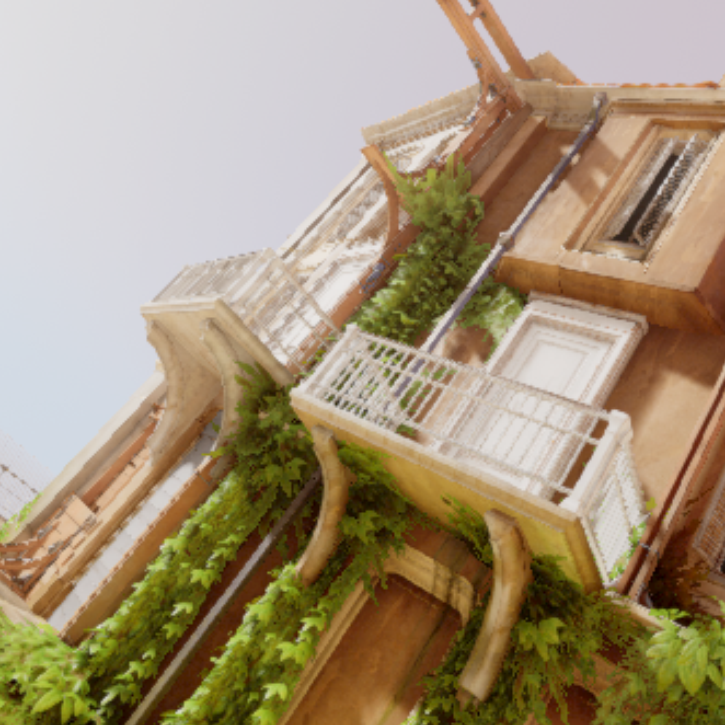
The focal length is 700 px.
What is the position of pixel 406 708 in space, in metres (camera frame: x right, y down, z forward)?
(0.44, 3.49, 7.62)

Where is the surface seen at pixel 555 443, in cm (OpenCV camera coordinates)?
(234, 94, 874)

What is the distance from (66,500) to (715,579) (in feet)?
36.3

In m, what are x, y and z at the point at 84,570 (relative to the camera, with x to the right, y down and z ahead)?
(-4.40, 3.21, 11.38)

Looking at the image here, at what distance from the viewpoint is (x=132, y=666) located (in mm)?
8581

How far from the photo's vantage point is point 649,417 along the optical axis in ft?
28.4

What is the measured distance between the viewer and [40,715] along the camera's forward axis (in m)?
7.77

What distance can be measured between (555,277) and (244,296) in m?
4.47

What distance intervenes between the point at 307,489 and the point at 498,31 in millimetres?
9479

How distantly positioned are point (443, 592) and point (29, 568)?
735 cm

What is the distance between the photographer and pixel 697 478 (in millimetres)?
8000

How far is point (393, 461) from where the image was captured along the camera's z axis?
7.50 metres

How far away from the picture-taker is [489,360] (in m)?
9.80

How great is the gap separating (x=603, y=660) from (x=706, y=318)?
4.39m

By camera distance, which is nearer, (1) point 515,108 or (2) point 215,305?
(2) point 215,305

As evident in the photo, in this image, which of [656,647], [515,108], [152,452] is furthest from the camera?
[515,108]

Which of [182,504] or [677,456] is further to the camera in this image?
[182,504]

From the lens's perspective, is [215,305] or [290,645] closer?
[290,645]

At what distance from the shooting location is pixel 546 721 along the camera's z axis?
6815 mm

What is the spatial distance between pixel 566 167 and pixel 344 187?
21.2ft

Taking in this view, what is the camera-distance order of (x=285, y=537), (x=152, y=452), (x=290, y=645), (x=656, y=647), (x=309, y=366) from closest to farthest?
(x=656, y=647) → (x=290, y=645) → (x=285, y=537) → (x=309, y=366) → (x=152, y=452)

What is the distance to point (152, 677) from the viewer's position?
894 cm

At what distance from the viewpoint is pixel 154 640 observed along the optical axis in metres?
8.78
